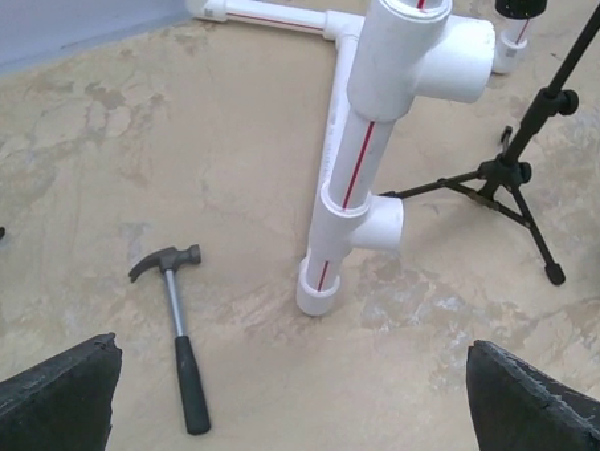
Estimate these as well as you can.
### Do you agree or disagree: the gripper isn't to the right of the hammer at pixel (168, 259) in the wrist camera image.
disagree

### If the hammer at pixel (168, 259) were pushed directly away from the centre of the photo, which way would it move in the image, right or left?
left

